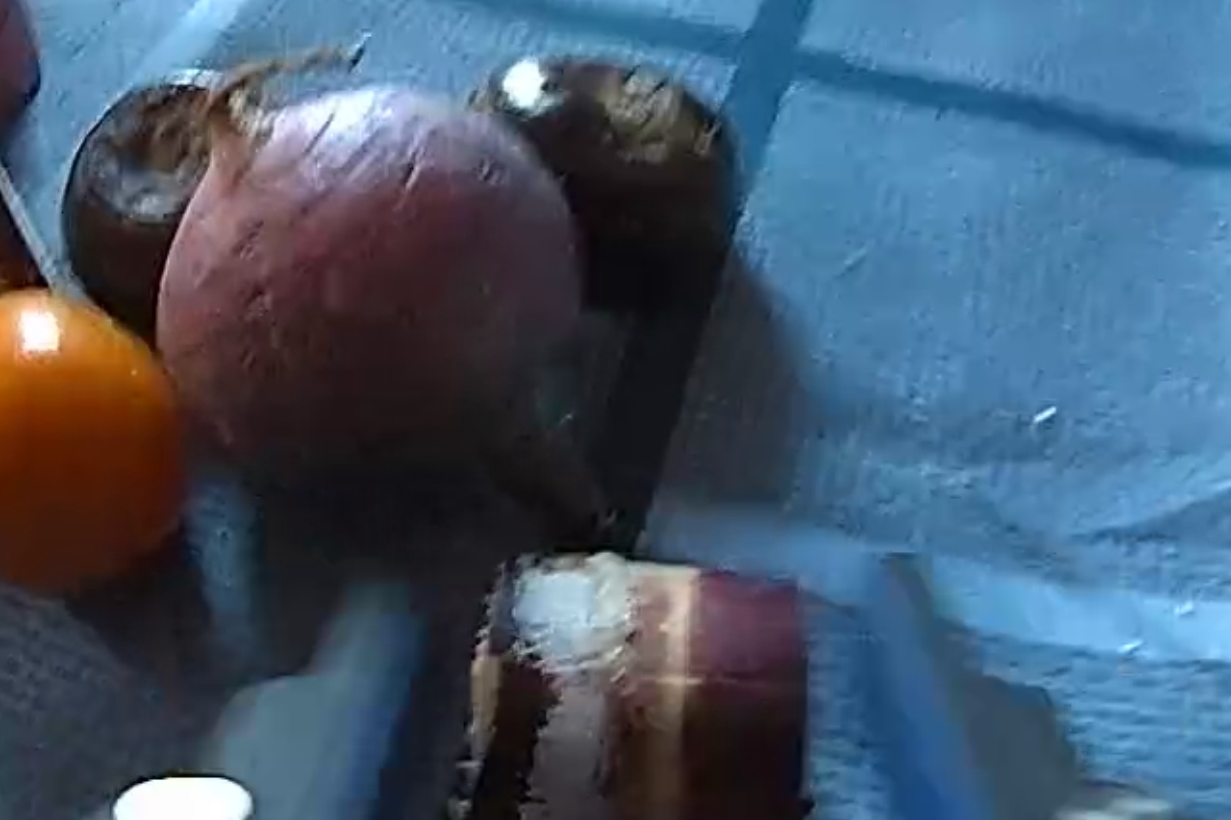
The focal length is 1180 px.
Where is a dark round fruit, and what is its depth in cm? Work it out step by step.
Pixel: (641, 154)
Opposite edges: (567, 56), (698, 278)
Apparent size = √((698 − 567)² + (278 − 56)²) = 258 px
Real size ≈ 3.7 cm
Distance = focal length × real size ÷ apparent size = 1180 × 3.7 ÷ 258 = 16.9 cm
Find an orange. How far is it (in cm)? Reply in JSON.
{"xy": [52, 459], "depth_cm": 11.9}
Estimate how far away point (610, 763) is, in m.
0.097
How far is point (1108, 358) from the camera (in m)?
0.169
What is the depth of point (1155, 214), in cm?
19.0
